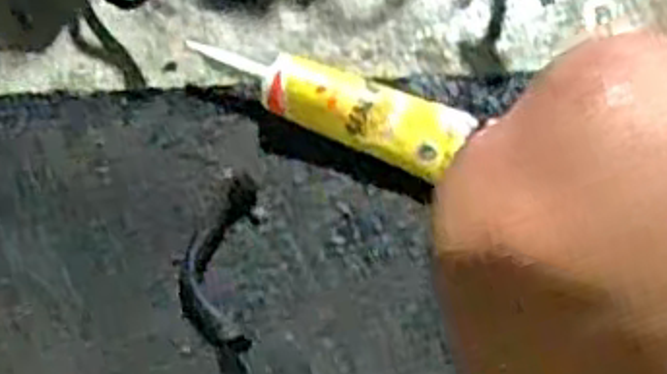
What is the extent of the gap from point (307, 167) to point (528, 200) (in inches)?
16.47

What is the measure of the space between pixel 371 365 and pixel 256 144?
0.168 m

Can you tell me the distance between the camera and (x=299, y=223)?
0.716 meters

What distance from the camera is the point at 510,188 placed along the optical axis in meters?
0.311

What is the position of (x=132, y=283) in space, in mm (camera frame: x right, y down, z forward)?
(-131, 63, 720)

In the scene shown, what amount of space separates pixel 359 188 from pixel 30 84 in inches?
9.96

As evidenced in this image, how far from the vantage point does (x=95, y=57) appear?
0.774 m

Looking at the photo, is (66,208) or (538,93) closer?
(538,93)

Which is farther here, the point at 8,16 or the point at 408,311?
the point at 8,16

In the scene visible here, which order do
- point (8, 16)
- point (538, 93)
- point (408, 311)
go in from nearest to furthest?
point (538, 93) < point (408, 311) < point (8, 16)

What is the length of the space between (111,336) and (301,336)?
12.3 cm

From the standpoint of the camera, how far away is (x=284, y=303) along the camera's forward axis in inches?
27.83

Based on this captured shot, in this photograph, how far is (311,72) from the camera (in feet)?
2.387

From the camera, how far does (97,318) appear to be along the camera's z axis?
0.714 metres

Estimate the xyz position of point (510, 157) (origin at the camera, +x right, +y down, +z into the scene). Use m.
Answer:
(0.052, -0.009, 0.316)

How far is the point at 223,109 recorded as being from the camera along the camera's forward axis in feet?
2.482

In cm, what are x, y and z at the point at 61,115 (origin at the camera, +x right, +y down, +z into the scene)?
(-19.1, -5.1, 77.0)

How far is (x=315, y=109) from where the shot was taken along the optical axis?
720 millimetres

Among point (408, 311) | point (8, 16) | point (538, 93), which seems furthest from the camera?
point (8, 16)

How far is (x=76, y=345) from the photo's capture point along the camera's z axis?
0.709 m

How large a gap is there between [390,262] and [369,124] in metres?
0.092

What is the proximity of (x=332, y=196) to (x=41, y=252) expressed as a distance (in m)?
0.198

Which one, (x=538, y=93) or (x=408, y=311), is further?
(x=408, y=311)
